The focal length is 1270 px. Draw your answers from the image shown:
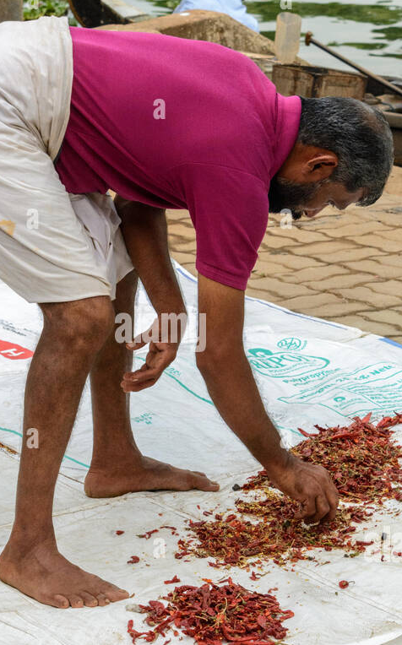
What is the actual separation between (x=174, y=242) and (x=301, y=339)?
1.54m

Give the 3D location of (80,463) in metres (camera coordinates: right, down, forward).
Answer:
(-0.36, 0.42, 3.78)

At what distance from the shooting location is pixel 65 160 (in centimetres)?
305

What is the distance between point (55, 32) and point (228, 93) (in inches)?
17.7

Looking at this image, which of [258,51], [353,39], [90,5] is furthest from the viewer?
[353,39]

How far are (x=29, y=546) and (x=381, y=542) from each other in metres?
0.91

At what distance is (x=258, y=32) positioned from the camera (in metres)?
9.77

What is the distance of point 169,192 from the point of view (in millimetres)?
2952

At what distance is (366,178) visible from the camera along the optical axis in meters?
2.92

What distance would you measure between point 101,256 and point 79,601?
2.78 feet

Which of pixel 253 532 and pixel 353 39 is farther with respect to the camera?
pixel 353 39

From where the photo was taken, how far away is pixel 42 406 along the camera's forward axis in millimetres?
2978

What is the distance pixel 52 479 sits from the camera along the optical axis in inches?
119

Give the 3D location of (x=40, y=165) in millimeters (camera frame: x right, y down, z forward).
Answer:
(-373, -362, 2938)

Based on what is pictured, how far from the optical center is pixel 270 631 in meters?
2.86

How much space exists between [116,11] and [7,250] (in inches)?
334

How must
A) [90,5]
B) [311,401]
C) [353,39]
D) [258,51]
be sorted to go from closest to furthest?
[311,401], [258,51], [90,5], [353,39]

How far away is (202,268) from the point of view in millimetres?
2769

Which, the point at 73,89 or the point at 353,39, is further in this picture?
the point at 353,39

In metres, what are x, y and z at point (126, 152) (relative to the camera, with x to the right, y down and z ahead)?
(-0.17, -0.39, 2.92)

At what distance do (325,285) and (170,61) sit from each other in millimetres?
2651

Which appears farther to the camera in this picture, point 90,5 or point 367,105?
point 90,5

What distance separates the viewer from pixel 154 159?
286 centimetres
